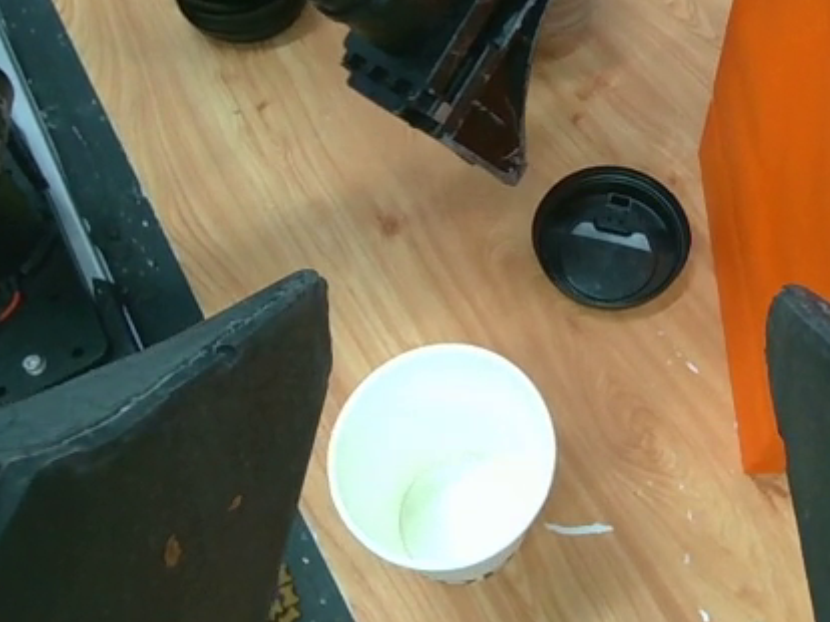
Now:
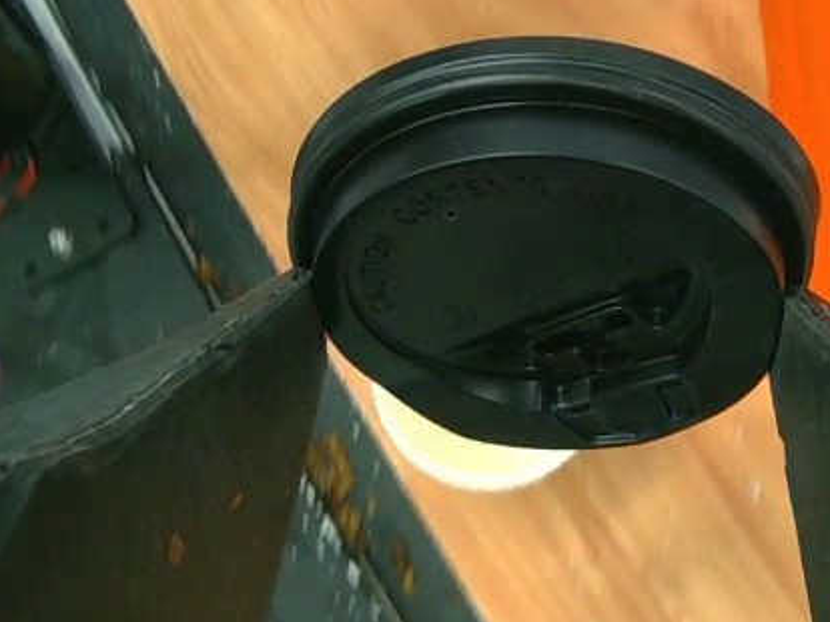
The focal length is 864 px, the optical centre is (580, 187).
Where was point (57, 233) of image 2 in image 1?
[31, 360]
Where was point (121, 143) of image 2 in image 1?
[104, 277]
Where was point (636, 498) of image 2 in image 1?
out of view
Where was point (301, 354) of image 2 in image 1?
on the gripper
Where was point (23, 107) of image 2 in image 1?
[18, 238]
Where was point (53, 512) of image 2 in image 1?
on the gripper
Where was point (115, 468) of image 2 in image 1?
on the gripper
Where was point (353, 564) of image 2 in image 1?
out of view
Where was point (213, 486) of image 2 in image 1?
on the gripper
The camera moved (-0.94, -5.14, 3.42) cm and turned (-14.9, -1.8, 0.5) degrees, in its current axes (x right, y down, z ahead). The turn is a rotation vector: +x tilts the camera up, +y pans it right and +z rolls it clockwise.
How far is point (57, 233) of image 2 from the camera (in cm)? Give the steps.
In image 1: (31, 360)
Lens distortion: small
Corrected for the turn = (31, 360) rotated by (14.9, 1.8, -0.5) degrees = (78, 136)
Parallax in y = 136 - 233 = -97 px
Pixels from centre = 136 - 187 = -51 px
Depth = (focal length · move down - pixels from centre · move ahead) / parallax = (864 · (-5.14) - (-51) · 3.42) / (-97) = (-4440.96 - (-174.42)) / (-97) = -4266.54 / (-97) = 44.0 cm
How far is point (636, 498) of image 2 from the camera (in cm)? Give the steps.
In image 1: out of view, so can't triangulate
Depth ≈ 40.6 cm
